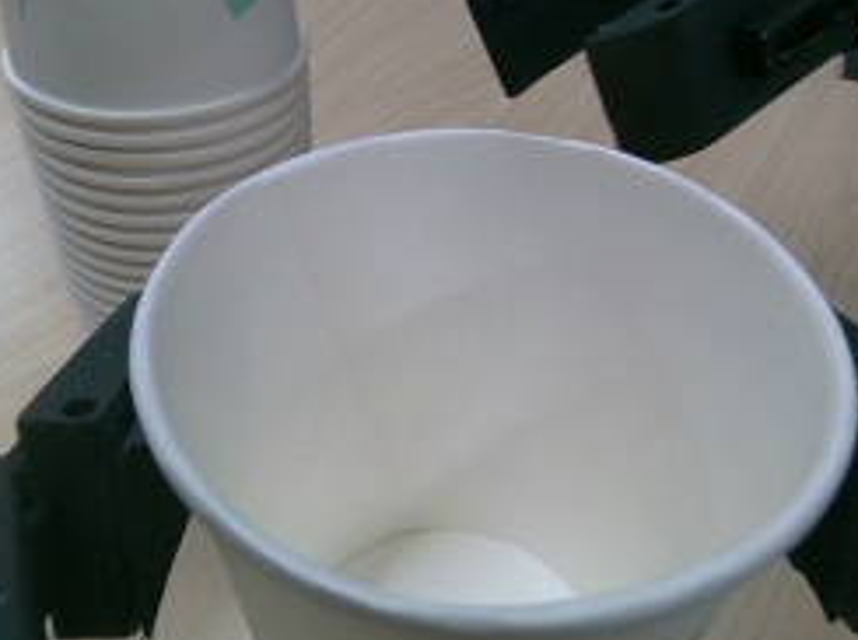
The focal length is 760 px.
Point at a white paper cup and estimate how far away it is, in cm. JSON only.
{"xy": [495, 386], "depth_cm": 10.7}
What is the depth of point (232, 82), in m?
0.166
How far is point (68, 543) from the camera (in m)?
0.070
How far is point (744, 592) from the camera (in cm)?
19.2
